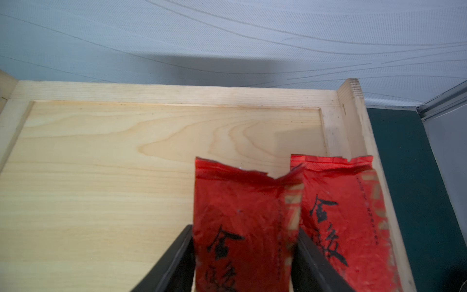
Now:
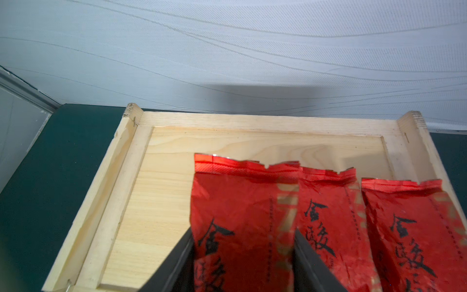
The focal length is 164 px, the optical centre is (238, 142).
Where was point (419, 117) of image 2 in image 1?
[356, 85]
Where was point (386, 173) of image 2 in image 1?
[320, 149]
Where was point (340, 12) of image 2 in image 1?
out of view
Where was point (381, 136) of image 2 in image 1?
[319, 109]
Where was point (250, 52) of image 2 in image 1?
[190, 12]
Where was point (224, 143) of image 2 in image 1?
[134, 122]
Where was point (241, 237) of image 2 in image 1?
moved
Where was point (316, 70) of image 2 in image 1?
[268, 39]
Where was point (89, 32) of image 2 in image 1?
out of view
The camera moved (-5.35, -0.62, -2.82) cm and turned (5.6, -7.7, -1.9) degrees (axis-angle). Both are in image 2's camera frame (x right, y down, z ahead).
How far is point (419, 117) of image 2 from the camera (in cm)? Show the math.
In image 1: (356, 85)
Lens distortion: small
Corrected for the turn = (356, 85) rotated by (-5.6, 7.7, 1.9) degrees = (391, 102)
Shift in x = 391 − 419 = -28 px
Pixels from centre = 391 − 238 = 153 px
Depth = (focal length × move right − pixels from centre × move ahead) ÷ shift = (164 × (-5.35) − 153 × (-2.82)) ÷ (-28) = (-877.4 − (-431.46)) ÷ (-28) = -445.94 ÷ (-28) = 15.9 cm
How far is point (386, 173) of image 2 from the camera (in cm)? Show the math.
In image 1: (320, 149)
Lens distortion: small
Corrected for the turn = (320, 149) rotated by (-5.6, 7.7, 1.9) degrees = (350, 170)
Shift in x = 350 − 386 = -36 px
Pixels from centre = 350 − 238 = 112 px
Depth = (focal length × move right − pixels from centre × move ahead) ÷ shift = (164 × (-5.35) − 112 × (-2.82)) ÷ (-36) = (-877.4 − (-315.84)) ÷ (-36) = -561.56 ÷ (-36) = 15.6 cm
